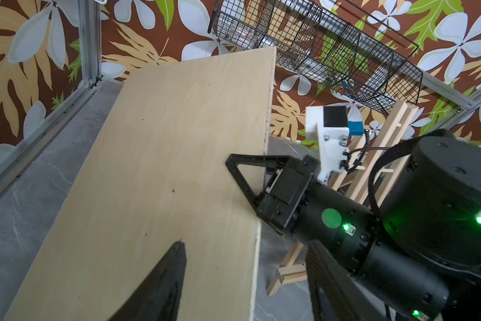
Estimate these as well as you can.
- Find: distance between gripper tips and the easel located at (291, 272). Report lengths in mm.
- roughly 333 millimetres
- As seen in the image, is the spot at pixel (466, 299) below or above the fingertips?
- below
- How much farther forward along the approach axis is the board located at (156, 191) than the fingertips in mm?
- roughly 143 millimetres
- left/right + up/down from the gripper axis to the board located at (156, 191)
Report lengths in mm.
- left by 115 millimetres, down by 90 millimetres
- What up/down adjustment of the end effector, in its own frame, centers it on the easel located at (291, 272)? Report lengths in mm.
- down by 279 millimetres
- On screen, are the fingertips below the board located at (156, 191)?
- yes
